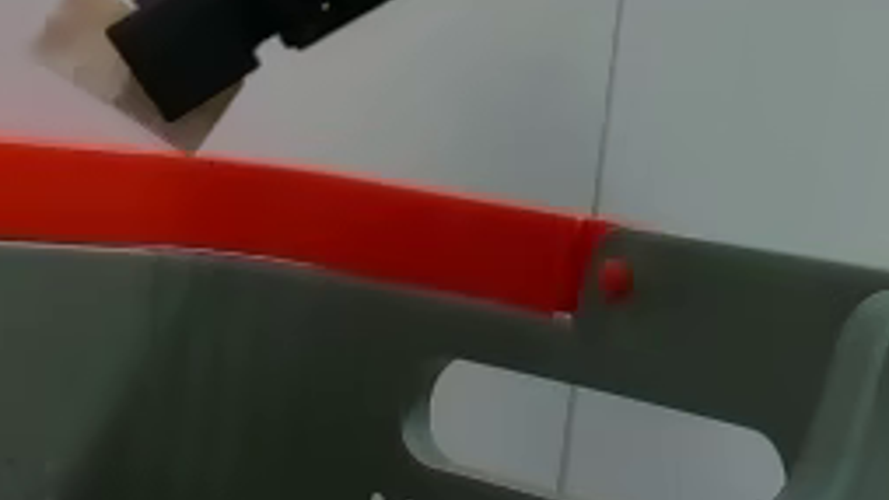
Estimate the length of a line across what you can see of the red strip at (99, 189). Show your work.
True size ~ 2.2 cm
Edges: (94, 242), (103, 151)
Size in pixels = sqrt((103 - 94)**2 + (242 - 151)**2) = 91 px
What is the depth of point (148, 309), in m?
0.515
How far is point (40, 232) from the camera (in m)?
0.498
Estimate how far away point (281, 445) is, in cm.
51.4
